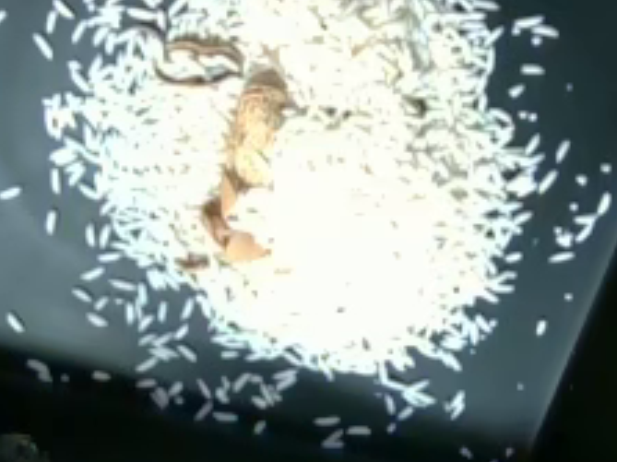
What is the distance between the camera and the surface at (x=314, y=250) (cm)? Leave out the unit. 23.0
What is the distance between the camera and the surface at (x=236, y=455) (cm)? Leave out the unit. 25.2
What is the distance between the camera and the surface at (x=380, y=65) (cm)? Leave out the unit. 21.2
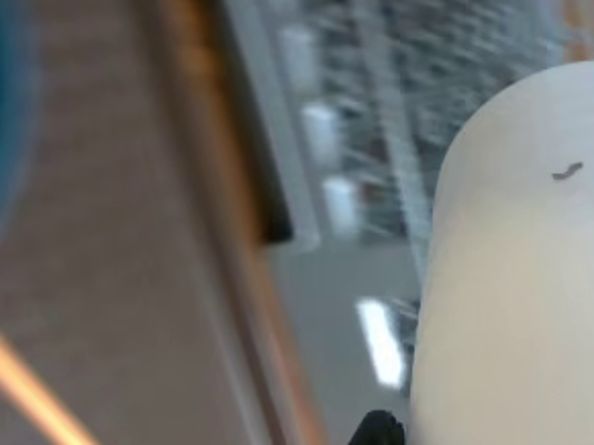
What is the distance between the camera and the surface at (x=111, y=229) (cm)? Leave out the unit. 31.0
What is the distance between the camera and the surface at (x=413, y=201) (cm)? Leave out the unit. 32.6
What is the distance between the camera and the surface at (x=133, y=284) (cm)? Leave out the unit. 31.8
